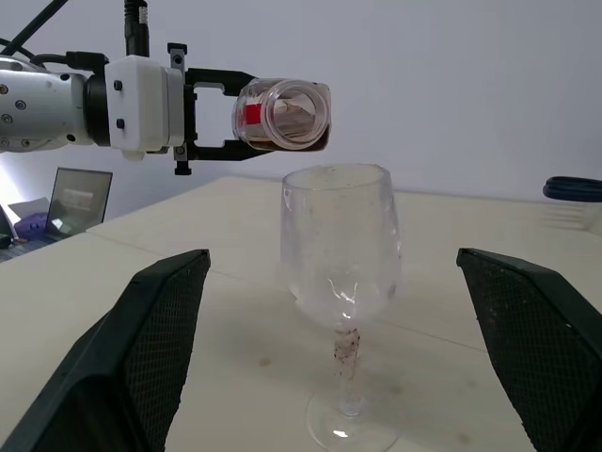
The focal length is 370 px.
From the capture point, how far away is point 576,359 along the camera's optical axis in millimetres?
61

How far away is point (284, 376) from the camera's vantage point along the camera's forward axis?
11.89 inches

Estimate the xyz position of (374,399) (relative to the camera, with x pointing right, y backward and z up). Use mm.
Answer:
(61, -276, -130)

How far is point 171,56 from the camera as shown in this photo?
0.810ft

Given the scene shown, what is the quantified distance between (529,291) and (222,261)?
467mm

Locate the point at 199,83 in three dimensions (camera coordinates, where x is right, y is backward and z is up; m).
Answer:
(-0.064, -0.252, 0.097)

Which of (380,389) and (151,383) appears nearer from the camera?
(151,383)

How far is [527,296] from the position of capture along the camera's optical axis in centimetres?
7.4

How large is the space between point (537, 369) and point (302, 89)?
19.0 cm

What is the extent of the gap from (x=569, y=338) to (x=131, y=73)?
0.228 m

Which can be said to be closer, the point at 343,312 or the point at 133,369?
the point at 133,369

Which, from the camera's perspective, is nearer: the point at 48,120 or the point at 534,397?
the point at 534,397

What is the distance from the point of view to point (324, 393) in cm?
28.3

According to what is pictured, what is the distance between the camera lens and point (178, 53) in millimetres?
249

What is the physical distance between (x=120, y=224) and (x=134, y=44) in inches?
22.43

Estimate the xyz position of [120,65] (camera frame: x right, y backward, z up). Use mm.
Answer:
(-99, -210, 92)

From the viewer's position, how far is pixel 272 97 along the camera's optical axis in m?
0.218

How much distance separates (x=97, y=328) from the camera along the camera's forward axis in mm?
64

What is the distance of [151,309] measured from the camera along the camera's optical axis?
67mm

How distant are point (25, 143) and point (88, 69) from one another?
6.4 centimetres

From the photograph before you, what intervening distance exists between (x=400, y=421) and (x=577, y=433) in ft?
0.728
